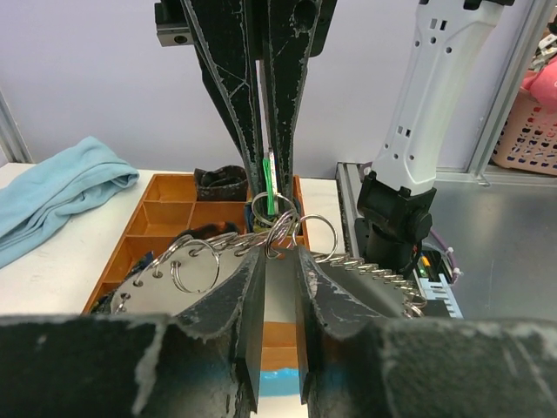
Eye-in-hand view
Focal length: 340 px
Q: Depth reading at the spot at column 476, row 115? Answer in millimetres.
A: 678 mm.
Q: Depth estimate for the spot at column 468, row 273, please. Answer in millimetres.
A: 494 mm.
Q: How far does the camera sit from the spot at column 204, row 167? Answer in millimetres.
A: 776 mm.
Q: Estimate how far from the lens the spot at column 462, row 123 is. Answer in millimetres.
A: 688 mm.
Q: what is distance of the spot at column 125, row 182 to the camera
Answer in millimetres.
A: 629 mm.
